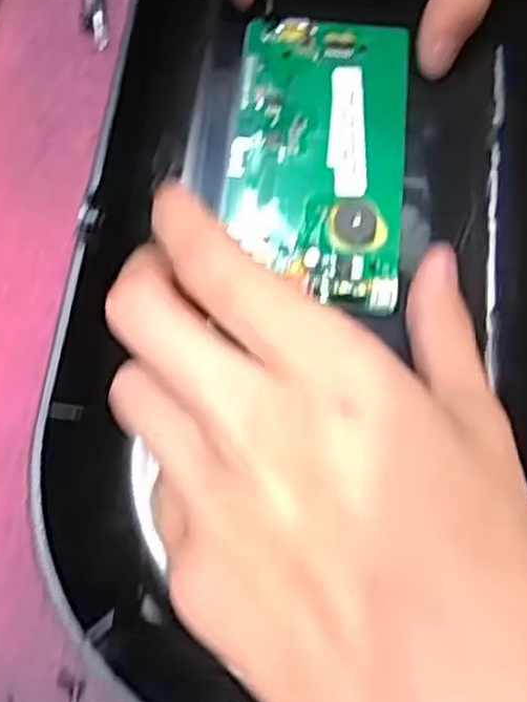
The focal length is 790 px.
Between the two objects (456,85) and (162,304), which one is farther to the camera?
(456,85)

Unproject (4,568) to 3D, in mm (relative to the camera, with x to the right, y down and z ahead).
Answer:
(-74, 59, 259)

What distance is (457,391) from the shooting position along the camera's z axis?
0.213m

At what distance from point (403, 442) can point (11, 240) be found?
0.164m

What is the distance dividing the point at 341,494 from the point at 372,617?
0.024 meters

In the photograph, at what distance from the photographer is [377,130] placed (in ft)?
0.877

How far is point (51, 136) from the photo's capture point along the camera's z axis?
287mm

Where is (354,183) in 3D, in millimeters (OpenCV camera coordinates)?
(32, -58, 264)

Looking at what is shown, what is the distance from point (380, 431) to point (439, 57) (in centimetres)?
15.0

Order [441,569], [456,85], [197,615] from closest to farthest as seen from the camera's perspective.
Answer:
[441,569]
[197,615]
[456,85]

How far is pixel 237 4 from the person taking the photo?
27.7 centimetres

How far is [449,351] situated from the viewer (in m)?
0.218

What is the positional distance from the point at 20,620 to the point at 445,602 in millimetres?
135

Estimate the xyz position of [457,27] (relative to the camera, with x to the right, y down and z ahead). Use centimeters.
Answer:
(6.9, -11.4, 25.7)

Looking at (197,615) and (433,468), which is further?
(197,615)

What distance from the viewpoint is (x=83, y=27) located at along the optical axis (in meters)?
0.293

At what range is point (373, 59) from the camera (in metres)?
0.272

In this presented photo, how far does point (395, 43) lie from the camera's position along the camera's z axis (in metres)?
0.273

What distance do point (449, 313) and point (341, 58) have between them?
11.0cm

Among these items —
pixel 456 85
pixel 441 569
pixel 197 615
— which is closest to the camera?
pixel 441 569

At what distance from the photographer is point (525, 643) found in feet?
0.586

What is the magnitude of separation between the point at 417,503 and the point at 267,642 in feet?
0.148
